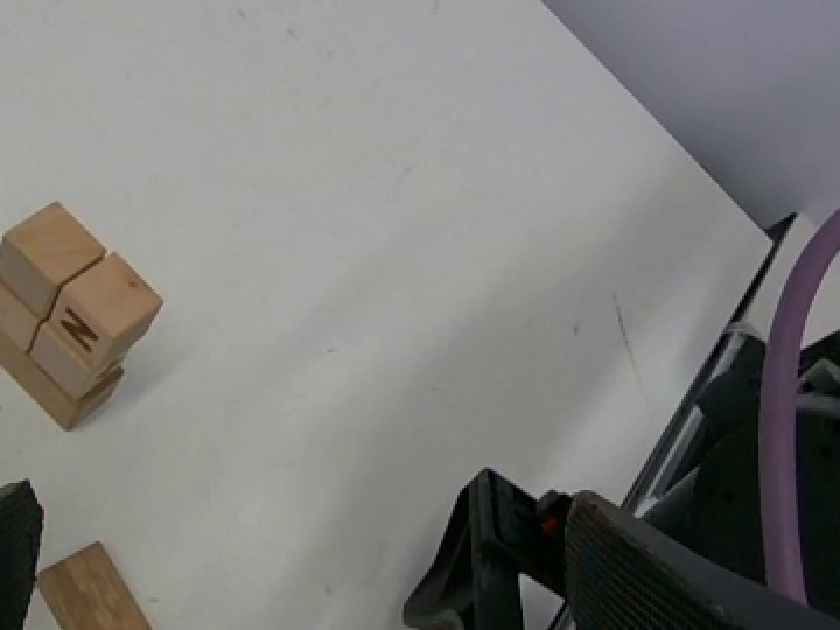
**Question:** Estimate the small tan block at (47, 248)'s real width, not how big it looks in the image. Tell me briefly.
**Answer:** Something like 1.5in.

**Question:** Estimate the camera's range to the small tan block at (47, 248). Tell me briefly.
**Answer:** Roughly 14.3in from the viewpoint.

